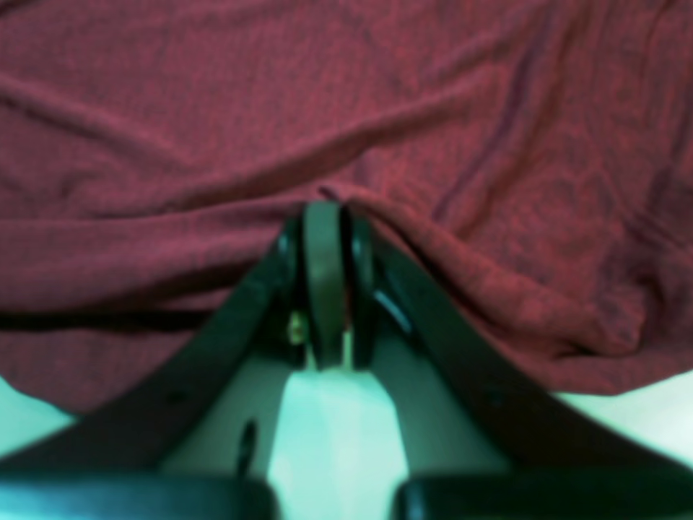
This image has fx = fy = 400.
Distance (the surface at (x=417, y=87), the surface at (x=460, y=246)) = 0.079 meters
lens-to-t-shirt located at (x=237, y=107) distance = 0.191 meters
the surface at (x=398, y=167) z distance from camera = 0.174 meters
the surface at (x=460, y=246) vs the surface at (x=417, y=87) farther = the surface at (x=417, y=87)
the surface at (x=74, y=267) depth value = 0.169 meters
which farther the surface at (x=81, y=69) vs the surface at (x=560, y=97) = the surface at (x=81, y=69)
